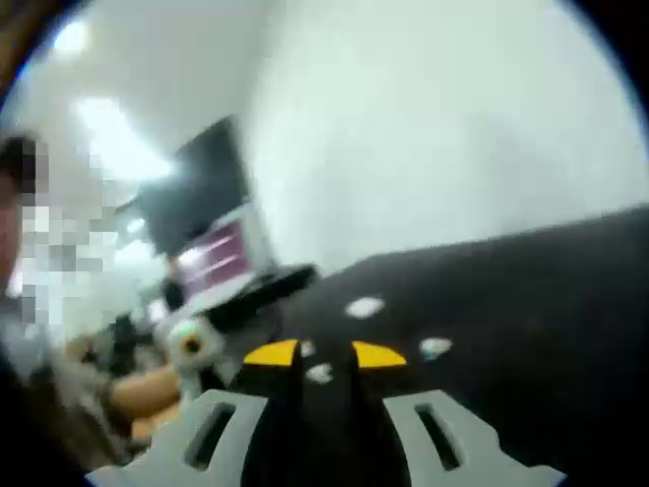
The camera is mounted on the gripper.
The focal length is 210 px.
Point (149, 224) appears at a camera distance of 804mm.
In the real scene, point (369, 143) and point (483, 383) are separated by 736mm, point to point.
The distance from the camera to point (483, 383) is 112mm.
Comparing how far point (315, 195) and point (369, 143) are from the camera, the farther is point (315, 195).
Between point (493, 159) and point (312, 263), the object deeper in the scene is point (312, 263).
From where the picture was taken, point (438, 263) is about 451mm away.
